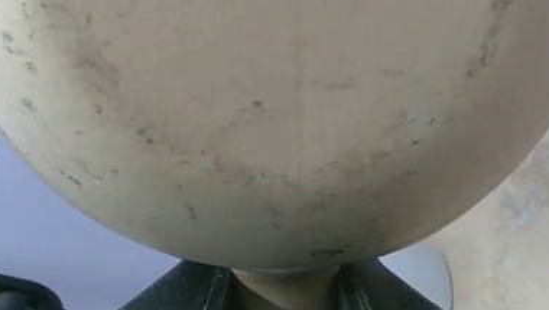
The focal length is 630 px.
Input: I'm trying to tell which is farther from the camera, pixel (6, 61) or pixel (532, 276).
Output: Pixel (532, 276).
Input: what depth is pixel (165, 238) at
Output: 8.9 cm.
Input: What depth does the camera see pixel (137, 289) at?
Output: 81.3 cm.
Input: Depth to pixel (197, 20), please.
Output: 7.6 cm.
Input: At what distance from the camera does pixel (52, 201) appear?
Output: 74.0 cm.
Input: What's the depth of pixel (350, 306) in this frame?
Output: 9.0 cm.
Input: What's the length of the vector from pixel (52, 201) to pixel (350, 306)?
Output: 70.4 cm.
